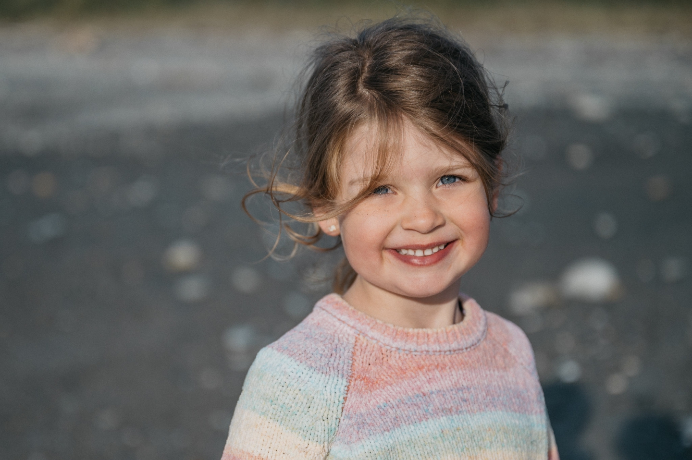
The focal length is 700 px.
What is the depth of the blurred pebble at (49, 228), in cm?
376.2
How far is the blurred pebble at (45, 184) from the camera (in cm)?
427.7
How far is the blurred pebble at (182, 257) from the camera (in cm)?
346.7
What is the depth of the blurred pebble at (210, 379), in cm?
263.9
